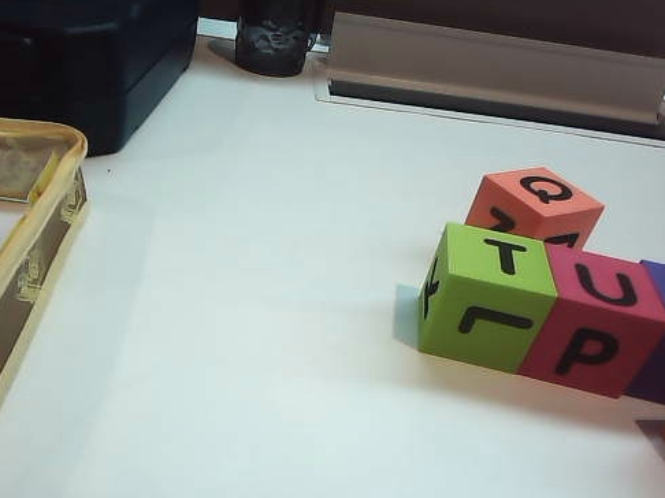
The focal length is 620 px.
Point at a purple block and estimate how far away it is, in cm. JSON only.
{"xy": [653, 383], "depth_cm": 30.4}
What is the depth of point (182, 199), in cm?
41.3
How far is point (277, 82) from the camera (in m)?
0.617
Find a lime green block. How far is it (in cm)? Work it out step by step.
Location: (489, 293)
Opposite edges: (471, 363), (503, 233)
Span in the image = sqrt((503 - 471)^2 + (363 - 233)^2) = 134 px
Real span ≈ 6.9 cm
Distance = focal length * real span / span in the image = 620 * 6.9 / 134 = 31.9 cm
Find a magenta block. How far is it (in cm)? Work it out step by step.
Location: (604, 327)
Opposite edges: (584, 389), (614, 258)
Span in the image = sqrt((614 - 584)^2 + (389 - 258)^2) = 134 px
Real span ≈ 6.7 cm
Distance = focal length * real span / span in the image = 620 * 6.7 / 134 = 31.0 cm
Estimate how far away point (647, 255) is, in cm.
42.9
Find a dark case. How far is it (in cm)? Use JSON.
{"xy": [88, 54], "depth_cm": 40.0}
